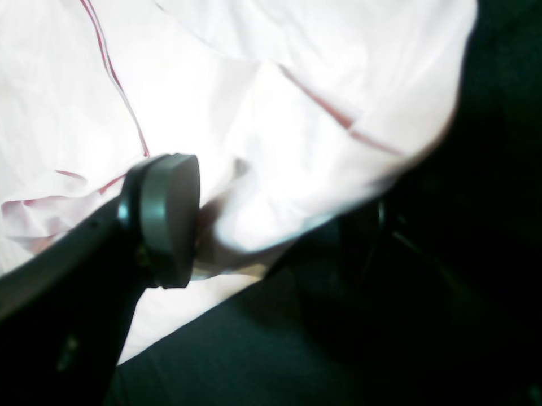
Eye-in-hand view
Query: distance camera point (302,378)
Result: 0.144 meters.
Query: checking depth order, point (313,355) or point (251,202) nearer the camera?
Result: Point (251,202).
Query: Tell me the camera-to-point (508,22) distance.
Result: 0.081 meters.
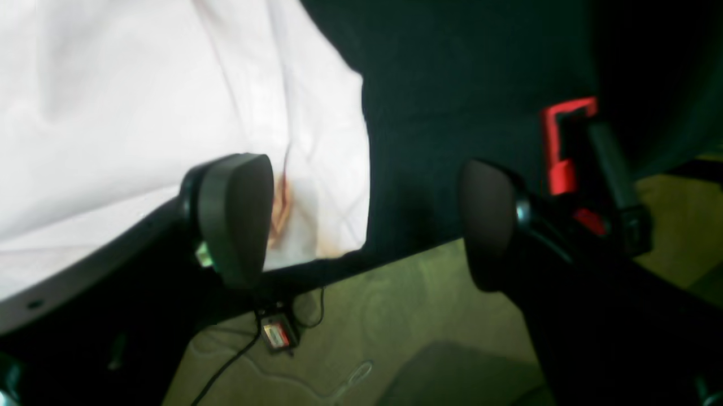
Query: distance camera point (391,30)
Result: 0.172 meters.
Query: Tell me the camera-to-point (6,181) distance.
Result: 0.163 meters.
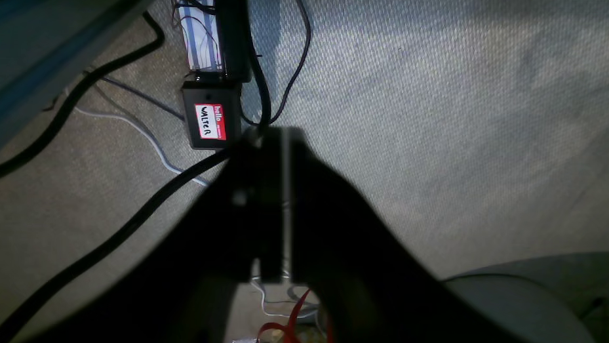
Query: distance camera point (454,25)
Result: 0.608 meters.
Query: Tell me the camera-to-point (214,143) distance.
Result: 0.616 meters.
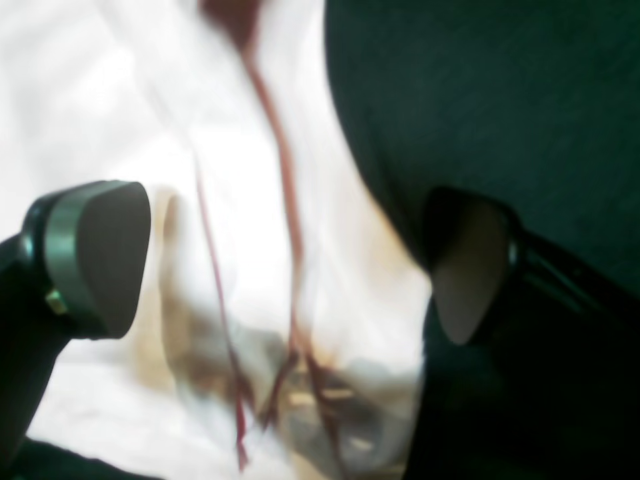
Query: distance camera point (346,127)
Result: 0.112 meters.
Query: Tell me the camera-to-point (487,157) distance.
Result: 0.102 meters.
